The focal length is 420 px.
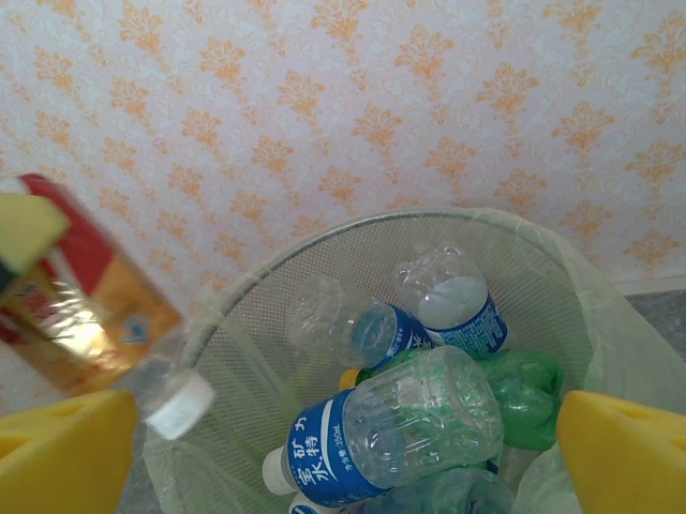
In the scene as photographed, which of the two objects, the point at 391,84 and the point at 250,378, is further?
the point at 391,84

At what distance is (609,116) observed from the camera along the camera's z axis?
434mm

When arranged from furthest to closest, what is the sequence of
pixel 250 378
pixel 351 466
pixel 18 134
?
pixel 18 134, pixel 250 378, pixel 351 466

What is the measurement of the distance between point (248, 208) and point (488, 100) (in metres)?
0.35

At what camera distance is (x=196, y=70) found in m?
0.48

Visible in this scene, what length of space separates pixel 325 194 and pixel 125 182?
300mm

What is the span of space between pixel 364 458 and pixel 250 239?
46.2cm

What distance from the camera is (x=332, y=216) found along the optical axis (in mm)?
584

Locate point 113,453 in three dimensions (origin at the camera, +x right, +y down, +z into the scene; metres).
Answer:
(-0.047, 0.041, 0.084)

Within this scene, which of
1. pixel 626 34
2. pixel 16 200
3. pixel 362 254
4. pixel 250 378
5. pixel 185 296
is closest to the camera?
pixel 16 200

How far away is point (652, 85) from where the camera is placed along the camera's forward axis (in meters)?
0.41

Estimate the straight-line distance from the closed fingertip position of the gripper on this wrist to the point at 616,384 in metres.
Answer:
0.14

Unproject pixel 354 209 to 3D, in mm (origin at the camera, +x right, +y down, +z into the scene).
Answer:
(9, -60, 569)

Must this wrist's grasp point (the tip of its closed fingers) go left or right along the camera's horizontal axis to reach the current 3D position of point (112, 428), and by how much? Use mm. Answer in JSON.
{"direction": "left", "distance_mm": 48}

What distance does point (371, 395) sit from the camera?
0.773 ft

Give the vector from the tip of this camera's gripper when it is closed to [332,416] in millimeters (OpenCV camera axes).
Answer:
(-9, 61, 153)

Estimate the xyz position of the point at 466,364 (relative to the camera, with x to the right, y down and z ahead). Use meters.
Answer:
(0.064, 0.059, 0.223)

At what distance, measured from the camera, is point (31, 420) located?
7.5 cm

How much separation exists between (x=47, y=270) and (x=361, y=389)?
0.553 feet

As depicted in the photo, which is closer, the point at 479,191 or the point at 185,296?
the point at 479,191

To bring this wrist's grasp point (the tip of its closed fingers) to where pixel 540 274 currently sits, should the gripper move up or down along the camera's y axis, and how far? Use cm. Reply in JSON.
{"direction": "up", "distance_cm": 2.2}

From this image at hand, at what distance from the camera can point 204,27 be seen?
0.45 m

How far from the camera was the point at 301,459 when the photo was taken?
249mm

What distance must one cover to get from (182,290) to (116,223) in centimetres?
16.0

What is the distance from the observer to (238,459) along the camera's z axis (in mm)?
295

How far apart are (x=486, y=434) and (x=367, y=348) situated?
13.9 cm

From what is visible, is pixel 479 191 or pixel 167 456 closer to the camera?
pixel 167 456
